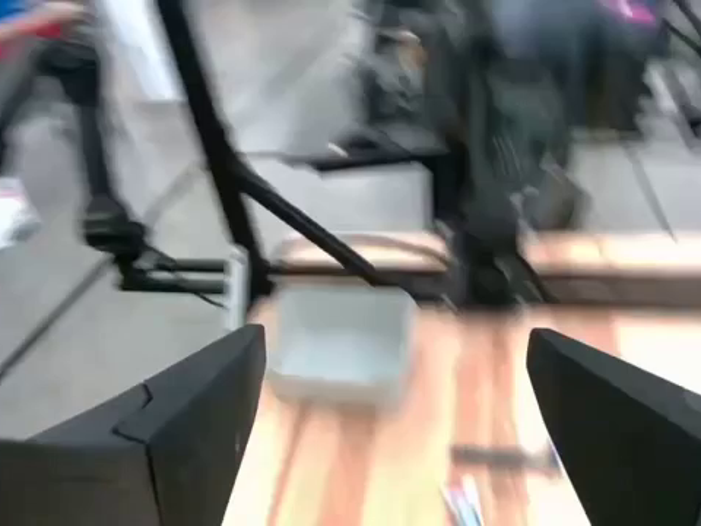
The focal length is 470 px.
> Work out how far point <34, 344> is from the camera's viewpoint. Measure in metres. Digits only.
2.03
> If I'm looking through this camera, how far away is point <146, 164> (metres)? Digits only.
3.45
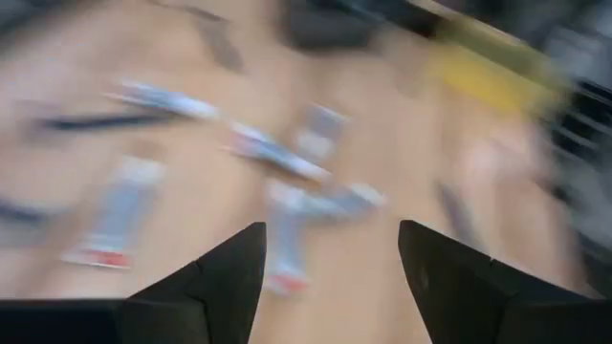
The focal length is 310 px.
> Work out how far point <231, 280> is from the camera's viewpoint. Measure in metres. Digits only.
0.07
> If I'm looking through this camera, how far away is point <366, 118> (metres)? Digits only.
0.45
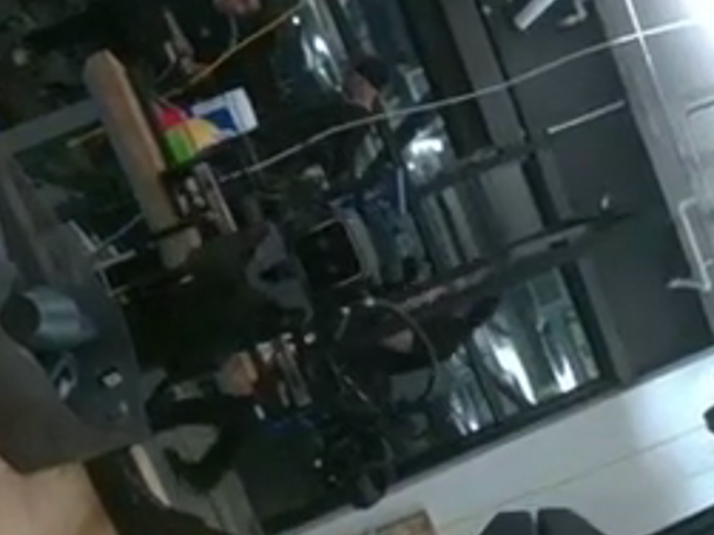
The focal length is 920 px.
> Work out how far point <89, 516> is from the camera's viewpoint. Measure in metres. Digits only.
0.74
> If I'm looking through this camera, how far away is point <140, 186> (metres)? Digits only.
2.15
